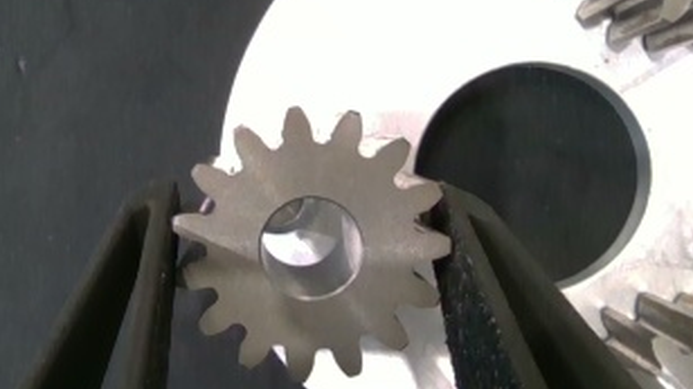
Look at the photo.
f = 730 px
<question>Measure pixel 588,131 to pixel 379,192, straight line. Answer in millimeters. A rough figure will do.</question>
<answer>80 mm</answer>
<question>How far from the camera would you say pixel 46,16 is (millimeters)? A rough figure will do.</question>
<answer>168 mm</answer>
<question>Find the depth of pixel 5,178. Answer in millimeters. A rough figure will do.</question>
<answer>170 mm</answer>
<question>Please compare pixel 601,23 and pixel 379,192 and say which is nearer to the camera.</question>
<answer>pixel 379,192</answer>
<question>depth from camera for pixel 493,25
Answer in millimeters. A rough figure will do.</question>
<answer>167 mm</answer>
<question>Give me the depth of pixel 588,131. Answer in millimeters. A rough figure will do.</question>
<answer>174 mm</answer>
